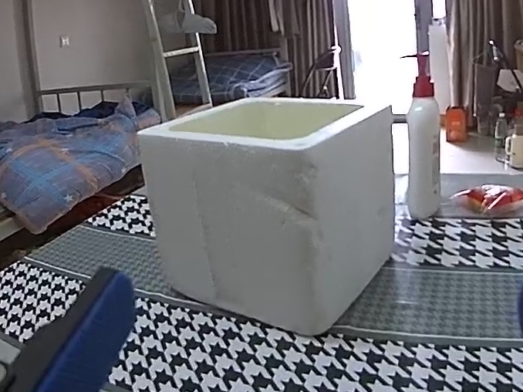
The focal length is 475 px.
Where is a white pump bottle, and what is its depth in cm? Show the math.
Pixel: (423, 146)
Edge pixels: (423, 219), (426, 57)
Size in pixels = sqrt((426 - 423)^2 + (219 - 57)^2) = 162 px
Actual size: about 19.6 cm
Depth = focal length * actual size / size in pixels = 475 * 19.6 / 162 = 57.5 cm
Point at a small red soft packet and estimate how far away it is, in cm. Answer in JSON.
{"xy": [492, 197], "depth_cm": 56.0}
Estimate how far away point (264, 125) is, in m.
0.521
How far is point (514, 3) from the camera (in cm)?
362.4
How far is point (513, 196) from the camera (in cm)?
55.2
